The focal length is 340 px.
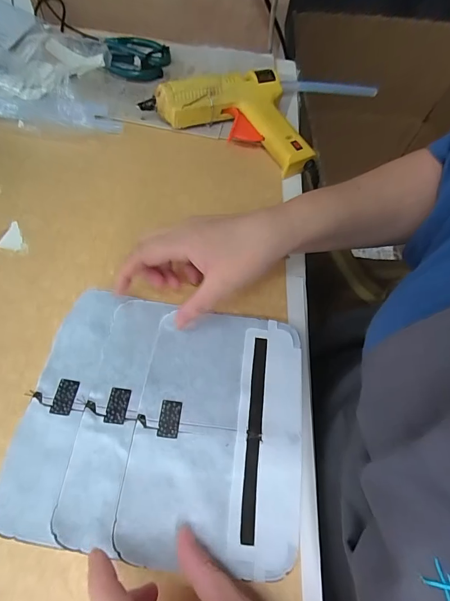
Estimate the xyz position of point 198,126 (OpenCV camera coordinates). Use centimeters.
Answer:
(-3.5, -21.9, 45.2)

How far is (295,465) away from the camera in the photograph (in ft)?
0.861

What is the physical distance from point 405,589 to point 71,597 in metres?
0.201

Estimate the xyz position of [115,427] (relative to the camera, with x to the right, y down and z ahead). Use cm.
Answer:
(-8.6, 10.0, 26.0)

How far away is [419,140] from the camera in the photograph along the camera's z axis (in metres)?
1.271

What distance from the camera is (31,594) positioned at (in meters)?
0.207

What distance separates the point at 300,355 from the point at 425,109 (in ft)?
4.085

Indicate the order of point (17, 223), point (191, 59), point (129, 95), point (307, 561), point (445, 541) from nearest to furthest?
point (445, 541) < point (307, 561) < point (17, 223) < point (129, 95) < point (191, 59)

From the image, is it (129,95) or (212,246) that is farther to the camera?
(129,95)

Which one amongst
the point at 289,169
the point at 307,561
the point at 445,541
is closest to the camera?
the point at 445,541

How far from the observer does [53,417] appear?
0.261m

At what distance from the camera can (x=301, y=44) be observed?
2.879 feet

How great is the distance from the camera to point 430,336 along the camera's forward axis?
20.6cm

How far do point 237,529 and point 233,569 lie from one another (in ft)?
0.075

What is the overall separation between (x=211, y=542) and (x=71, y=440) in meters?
0.126

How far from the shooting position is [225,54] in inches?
21.39

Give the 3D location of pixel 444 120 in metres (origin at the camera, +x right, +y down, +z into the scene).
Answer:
(0.671, -0.547, 1.123)

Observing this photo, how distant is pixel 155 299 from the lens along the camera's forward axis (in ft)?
1.082

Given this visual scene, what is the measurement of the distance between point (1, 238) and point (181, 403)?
9.94 inches

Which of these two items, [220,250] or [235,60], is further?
[235,60]

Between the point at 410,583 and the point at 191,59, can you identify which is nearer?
the point at 410,583

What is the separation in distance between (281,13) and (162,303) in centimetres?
56.4

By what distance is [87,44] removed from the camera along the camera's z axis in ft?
1.434
